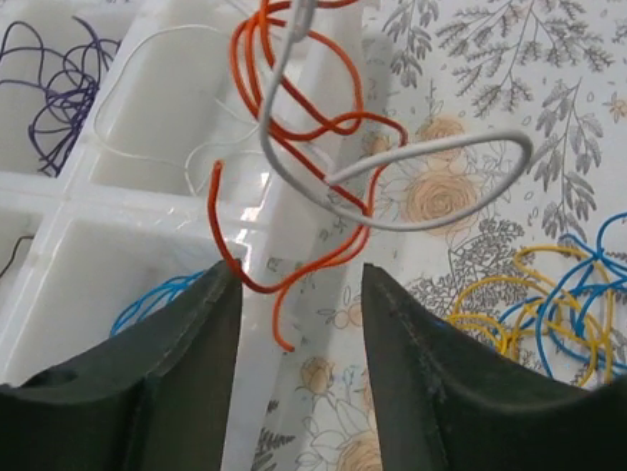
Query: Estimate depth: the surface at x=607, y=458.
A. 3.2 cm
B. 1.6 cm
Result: A. 3.2 cm
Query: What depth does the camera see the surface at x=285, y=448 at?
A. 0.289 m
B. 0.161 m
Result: A. 0.289 m
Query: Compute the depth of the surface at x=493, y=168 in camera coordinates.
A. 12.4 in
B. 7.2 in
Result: A. 12.4 in
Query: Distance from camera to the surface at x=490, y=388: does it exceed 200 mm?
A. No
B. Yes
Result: A. No
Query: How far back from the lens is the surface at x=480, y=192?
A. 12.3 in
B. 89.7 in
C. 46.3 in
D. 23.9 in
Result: A. 12.3 in
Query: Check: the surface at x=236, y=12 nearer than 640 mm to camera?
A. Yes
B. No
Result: A. Yes
